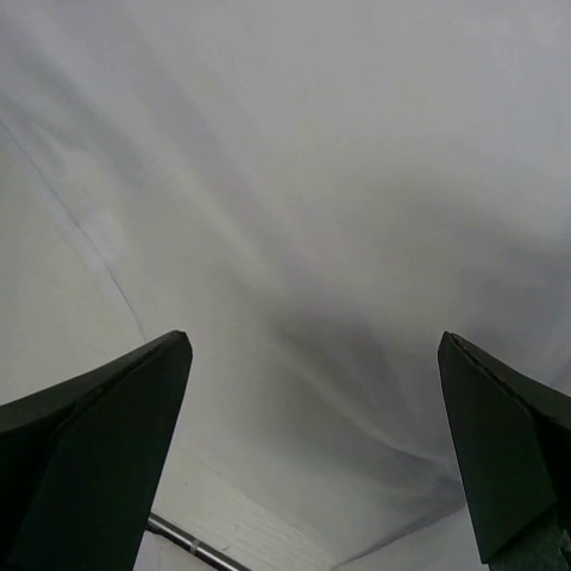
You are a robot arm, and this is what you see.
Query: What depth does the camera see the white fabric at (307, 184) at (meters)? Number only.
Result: 0.192
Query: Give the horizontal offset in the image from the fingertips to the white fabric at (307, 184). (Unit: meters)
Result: 0.005 to the left
